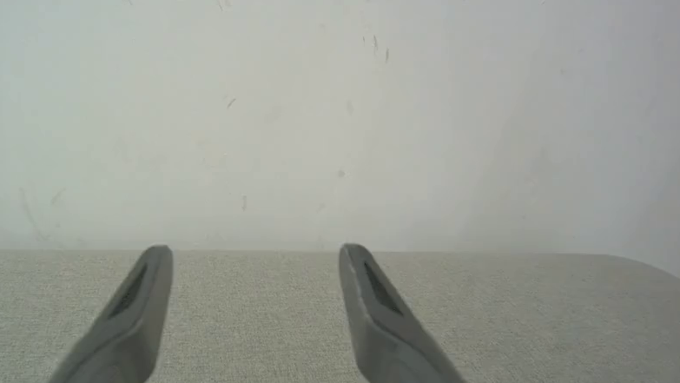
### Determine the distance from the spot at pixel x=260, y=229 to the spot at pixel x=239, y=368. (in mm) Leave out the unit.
326

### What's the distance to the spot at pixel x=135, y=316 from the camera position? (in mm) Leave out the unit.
77

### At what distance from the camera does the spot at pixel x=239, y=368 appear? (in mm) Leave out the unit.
267

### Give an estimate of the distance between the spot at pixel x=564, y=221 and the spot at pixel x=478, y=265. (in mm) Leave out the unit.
323

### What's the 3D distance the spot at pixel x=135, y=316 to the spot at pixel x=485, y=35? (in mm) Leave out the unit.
585

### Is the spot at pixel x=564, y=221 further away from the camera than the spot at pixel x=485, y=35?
yes

